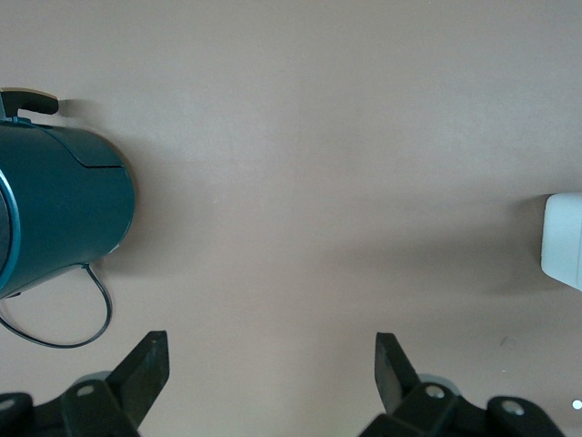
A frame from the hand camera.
<question>Of point 48,109 and point 317,402, which has the smaller depth? Return JSON.</question>
<answer>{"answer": "point 48,109"}</answer>
